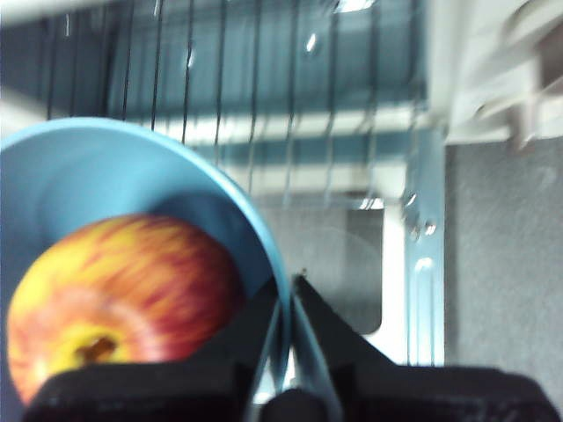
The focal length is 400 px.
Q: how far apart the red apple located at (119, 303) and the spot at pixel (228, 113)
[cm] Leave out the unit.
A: 19
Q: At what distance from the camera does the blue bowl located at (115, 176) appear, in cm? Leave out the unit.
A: 15
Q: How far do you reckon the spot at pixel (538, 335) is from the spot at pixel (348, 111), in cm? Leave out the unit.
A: 18
